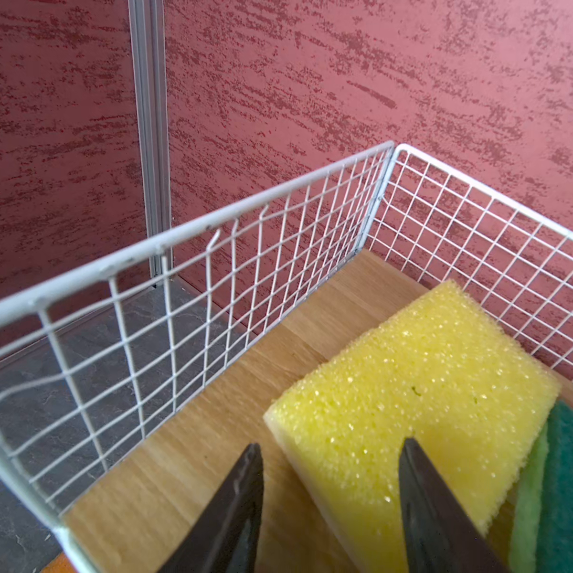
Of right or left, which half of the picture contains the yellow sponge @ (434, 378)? Right.
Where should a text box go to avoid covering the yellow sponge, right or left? Left.
